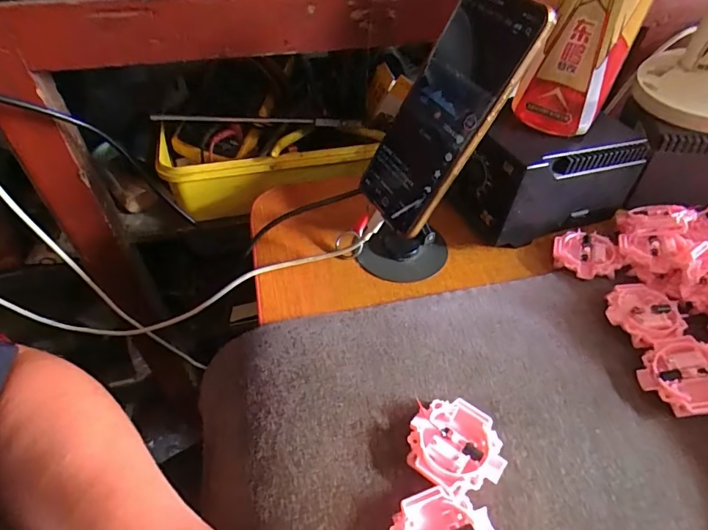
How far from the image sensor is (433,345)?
325 millimetres

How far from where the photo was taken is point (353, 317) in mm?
343

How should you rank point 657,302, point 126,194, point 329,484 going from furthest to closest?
point 126,194 > point 657,302 > point 329,484

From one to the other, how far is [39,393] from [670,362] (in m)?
0.412

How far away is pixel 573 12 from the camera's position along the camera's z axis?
12.76 inches

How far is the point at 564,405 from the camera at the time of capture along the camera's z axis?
0.971ft

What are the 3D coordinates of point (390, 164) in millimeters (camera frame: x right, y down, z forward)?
(28, -78, 347)

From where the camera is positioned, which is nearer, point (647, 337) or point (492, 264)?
point (647, 337)

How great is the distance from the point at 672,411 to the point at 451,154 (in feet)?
0.731

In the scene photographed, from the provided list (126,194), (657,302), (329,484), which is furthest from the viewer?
(126,194)

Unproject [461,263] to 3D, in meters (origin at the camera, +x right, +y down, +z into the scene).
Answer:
(0.095, -0.001, 0.394)

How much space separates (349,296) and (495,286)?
120 millimetres

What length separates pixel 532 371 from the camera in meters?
0.314

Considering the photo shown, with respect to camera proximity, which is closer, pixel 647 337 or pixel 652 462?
pixel 652 462

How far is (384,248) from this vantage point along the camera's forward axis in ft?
1.309

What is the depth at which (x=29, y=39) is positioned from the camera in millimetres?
331

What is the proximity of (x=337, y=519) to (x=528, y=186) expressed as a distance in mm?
273

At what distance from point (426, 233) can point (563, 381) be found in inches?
6.36

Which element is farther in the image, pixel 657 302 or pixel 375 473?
pixel 657 302

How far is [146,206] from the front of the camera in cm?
50.7

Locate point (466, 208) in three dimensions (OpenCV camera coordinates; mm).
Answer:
(105, -53, 417)

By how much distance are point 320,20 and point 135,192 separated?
0.902 ft

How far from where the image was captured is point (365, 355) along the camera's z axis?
12.52 inches
